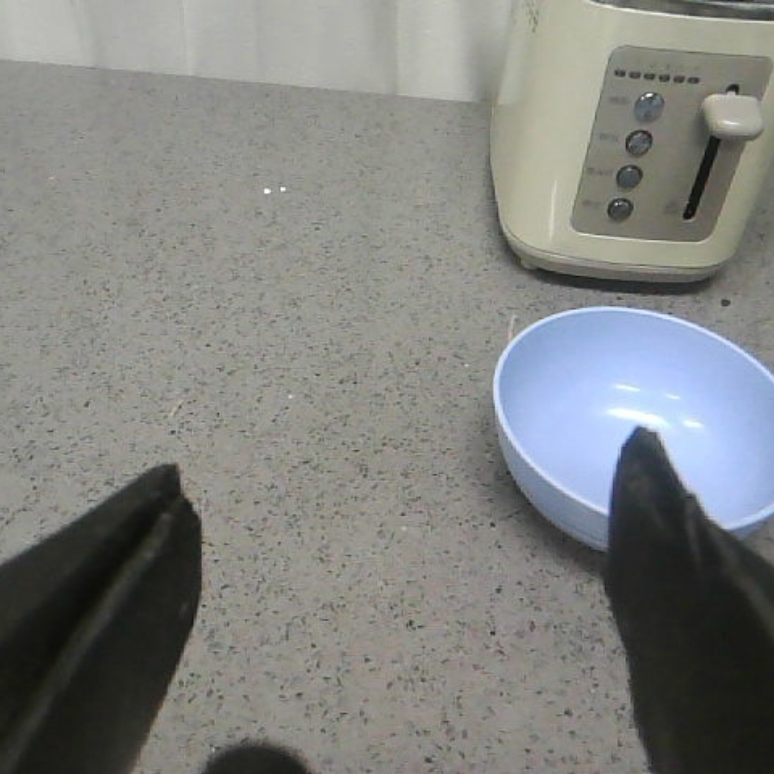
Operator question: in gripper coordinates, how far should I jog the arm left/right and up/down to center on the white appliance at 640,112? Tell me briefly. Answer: Go 119 mm right and 44 mm up.
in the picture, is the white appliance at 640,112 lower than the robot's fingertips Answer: No.
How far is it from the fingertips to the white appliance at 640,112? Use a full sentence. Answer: The straight-line distance between the gripper tips and the white appliance at 640,112 is 358 mm.
